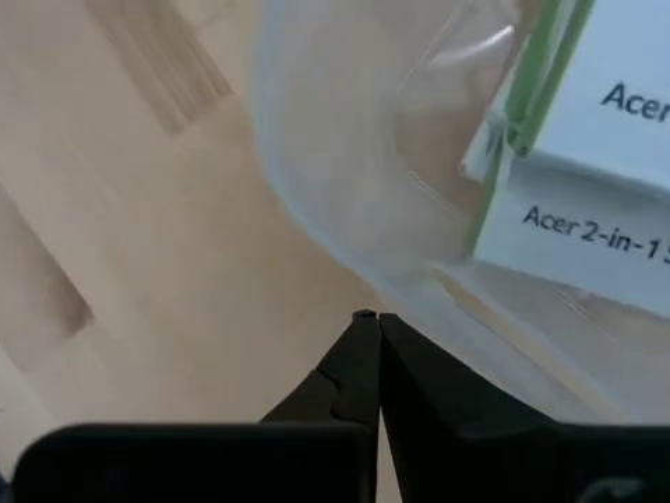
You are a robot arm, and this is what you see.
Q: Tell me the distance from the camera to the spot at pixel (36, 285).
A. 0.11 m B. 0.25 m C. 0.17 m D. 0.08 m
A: C
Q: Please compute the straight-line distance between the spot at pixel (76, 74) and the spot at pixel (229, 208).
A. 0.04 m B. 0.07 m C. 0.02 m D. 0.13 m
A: B
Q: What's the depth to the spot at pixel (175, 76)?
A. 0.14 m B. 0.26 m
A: A
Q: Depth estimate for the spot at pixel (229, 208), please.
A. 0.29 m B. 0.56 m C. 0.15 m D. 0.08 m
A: C
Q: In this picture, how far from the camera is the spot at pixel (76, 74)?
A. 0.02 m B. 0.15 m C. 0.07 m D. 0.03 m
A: B
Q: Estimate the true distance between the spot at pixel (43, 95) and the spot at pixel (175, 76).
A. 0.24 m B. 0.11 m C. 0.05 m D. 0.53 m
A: C
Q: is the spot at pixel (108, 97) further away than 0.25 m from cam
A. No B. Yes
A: A
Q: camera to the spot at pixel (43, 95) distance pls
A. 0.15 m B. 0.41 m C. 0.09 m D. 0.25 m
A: A
